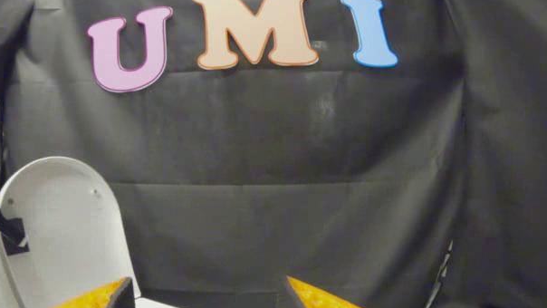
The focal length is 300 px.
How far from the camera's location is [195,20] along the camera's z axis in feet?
2.485

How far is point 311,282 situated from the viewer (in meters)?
0.788

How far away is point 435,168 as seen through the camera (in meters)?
0.807

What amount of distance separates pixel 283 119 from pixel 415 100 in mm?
411

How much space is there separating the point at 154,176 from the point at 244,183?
0.844 ft

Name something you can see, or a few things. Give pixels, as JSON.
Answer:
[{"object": "toilet lid", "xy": [61, 235]}, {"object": "black handle", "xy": [3, 226]}]

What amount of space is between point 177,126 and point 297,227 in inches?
18.19

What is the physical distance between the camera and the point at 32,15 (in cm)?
71.1

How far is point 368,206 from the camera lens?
806mm

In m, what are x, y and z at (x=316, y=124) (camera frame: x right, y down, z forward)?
(0.118, -0.091, 0.793)

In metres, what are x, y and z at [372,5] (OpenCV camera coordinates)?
(0.332, -0.521, 0.779)

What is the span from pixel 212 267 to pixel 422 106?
32.37 inches

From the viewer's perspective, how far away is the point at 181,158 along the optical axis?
2.582ft

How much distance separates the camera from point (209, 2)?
2.463ft

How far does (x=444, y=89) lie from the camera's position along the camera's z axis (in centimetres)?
81.2
